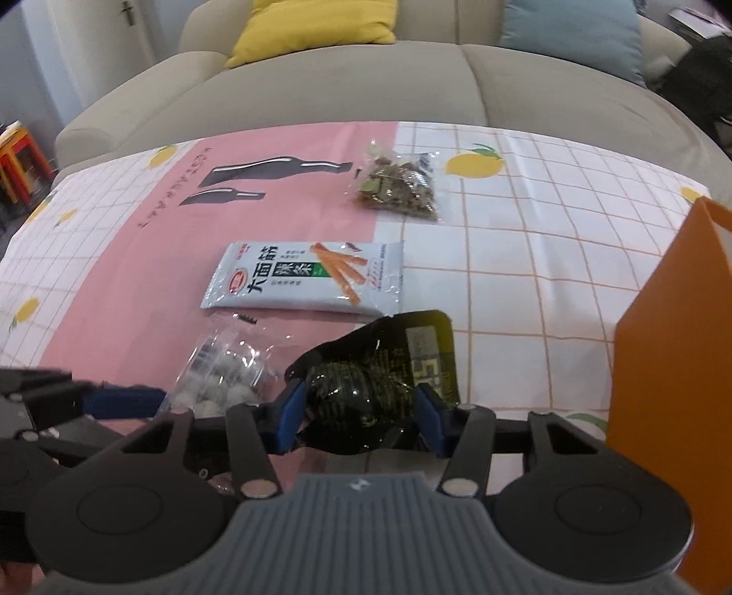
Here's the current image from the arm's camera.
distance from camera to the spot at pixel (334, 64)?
55.6 centimeters.
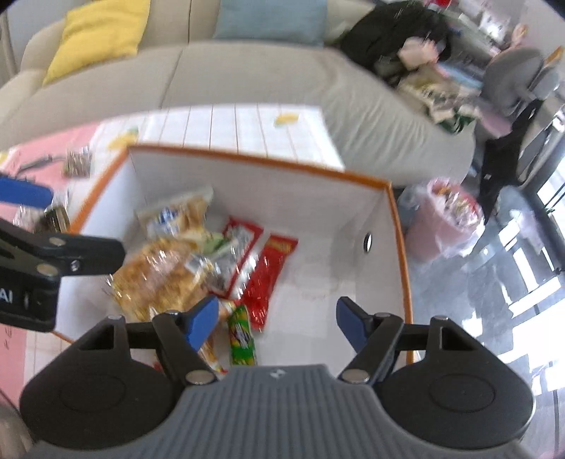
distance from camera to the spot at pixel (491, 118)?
76.0 centimeters.
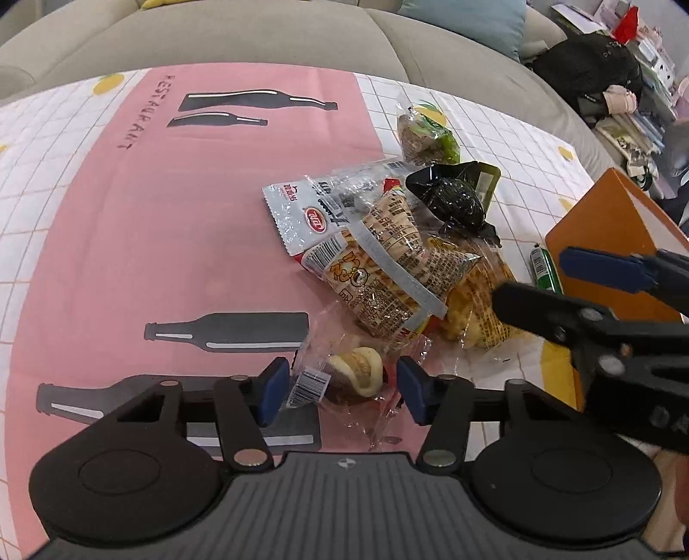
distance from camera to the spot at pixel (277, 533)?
4.0 centimeters.
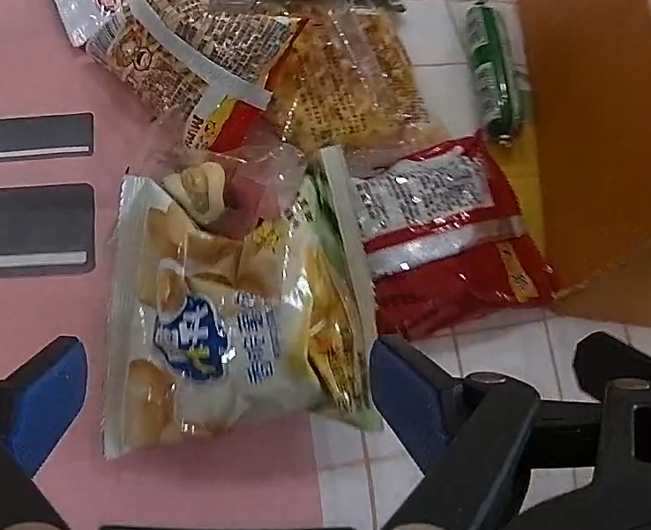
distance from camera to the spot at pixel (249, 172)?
27.4 centimeters.
